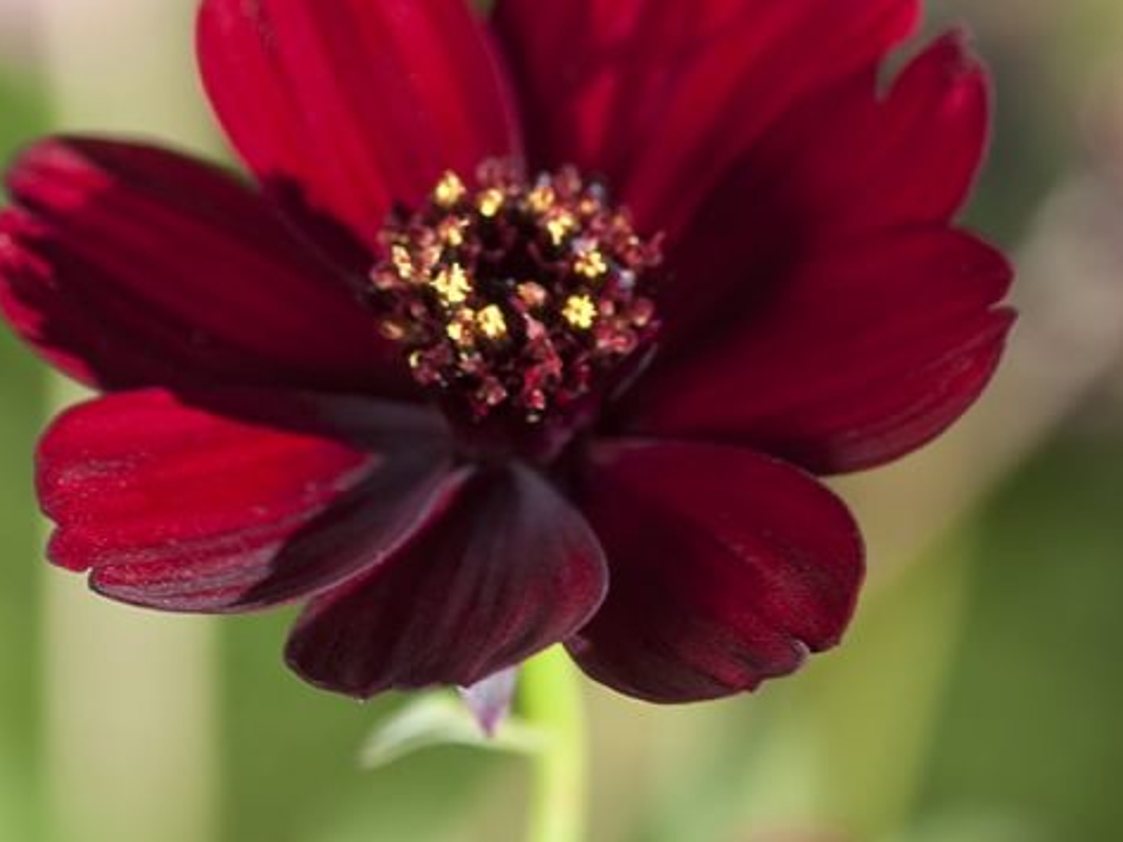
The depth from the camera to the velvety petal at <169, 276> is 15.5 centimeters.
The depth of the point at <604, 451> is 15.8 centimeters.
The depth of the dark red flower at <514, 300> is 15.8 centimeters.
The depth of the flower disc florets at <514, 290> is 15.9 centimeters.
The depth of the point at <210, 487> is 15.1 centimeters.
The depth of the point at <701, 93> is 15.8 centimeters.
